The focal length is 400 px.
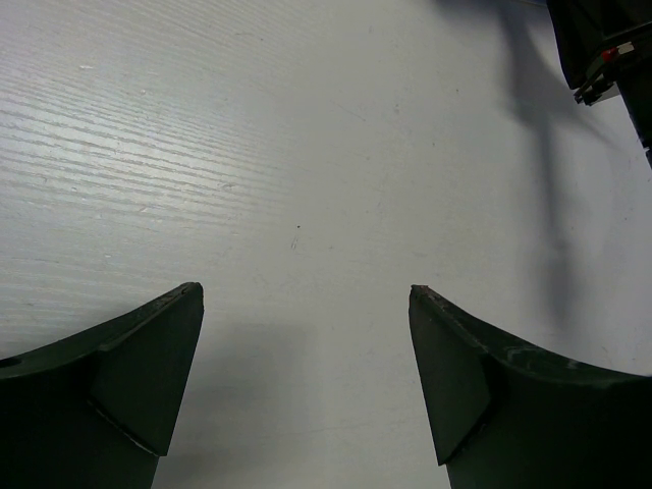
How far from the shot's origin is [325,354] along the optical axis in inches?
9.49

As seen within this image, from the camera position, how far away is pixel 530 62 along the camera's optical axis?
0.37 m

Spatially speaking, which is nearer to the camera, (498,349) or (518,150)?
(498,349)

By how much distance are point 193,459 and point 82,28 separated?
0.21 m

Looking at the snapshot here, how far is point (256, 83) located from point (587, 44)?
269mm

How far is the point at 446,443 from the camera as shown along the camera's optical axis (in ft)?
0.34

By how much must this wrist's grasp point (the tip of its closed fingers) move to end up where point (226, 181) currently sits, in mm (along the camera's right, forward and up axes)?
(-42, 59, 51)

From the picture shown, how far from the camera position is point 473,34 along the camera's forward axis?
1.056 ft

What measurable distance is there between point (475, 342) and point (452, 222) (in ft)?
0.76

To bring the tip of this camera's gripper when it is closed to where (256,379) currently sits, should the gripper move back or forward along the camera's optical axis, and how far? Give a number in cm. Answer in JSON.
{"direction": "forward", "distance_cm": 6.7}

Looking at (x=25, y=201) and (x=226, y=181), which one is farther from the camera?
(x=226, y=181)

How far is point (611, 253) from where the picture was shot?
1.506 feet

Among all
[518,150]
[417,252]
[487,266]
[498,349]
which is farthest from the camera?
[518,150]

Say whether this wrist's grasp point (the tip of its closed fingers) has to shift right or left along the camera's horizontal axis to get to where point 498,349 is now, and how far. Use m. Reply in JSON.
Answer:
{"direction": "right", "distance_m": 0.044}

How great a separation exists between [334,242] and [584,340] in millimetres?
340

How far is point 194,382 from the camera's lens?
0.651 feet

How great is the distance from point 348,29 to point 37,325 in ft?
0.78

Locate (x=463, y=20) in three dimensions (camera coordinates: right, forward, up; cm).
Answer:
(11.5, 31.5, 18.1)

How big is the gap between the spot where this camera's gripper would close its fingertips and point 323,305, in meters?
0.09

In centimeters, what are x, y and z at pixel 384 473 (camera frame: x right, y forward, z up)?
(4.5, 26.7, -15.1)

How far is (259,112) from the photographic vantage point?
219 mm

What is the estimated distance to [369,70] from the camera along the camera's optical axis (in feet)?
0.86

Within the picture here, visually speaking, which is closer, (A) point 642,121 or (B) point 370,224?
(B) point 370,224

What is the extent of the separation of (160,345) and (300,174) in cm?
14.4

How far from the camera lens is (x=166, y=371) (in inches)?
4.56

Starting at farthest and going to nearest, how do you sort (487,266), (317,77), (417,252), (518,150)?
(518,150) → (487,266) → (417,252) → (317,77)

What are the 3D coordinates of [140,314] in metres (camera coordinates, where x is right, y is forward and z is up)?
(-0.049, 0.109, -0.018)
